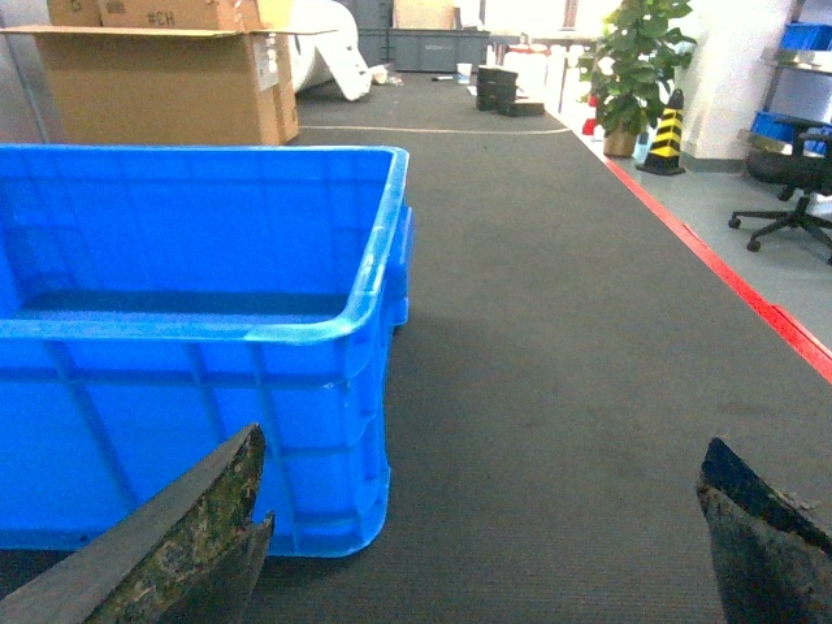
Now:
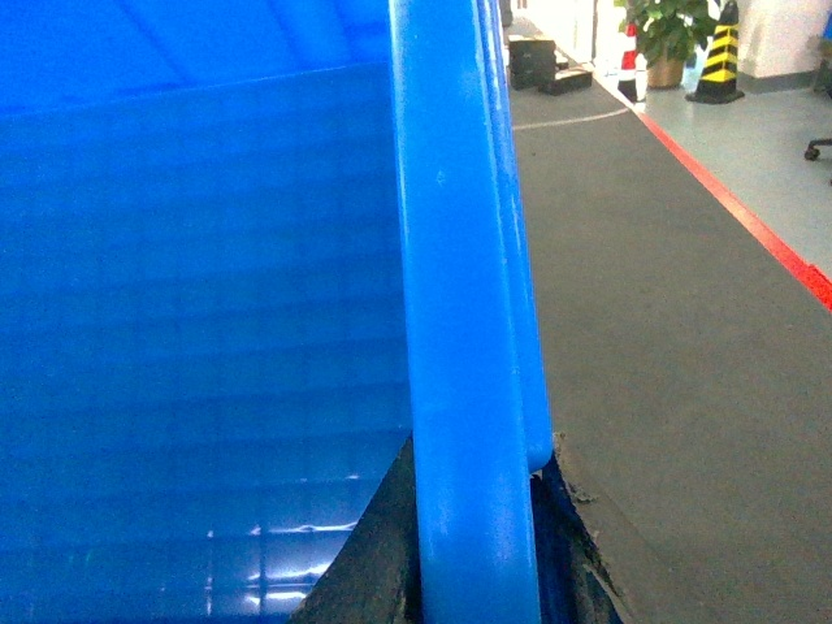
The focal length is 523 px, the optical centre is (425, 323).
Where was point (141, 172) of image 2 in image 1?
out of view
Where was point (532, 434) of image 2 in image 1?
on the gripper
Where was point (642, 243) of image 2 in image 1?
[560, 207]
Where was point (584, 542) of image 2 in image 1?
on the gripper
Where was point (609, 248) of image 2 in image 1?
[532, 207]
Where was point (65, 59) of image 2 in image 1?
out of view
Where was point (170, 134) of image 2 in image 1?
out of view
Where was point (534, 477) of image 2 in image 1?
on the gripper
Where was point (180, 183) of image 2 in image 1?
out of view
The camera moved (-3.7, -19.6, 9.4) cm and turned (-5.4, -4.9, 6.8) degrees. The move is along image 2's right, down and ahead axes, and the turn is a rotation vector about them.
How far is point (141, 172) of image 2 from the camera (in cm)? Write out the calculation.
Same point in image 1: out of view, so can't triangulate
Depth by eye ~ 26.2 cm
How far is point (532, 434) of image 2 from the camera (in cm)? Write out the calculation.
Same point in image 1: it moves with the camera, so can't triangulate
Depth by eye ~ 7.6 cm
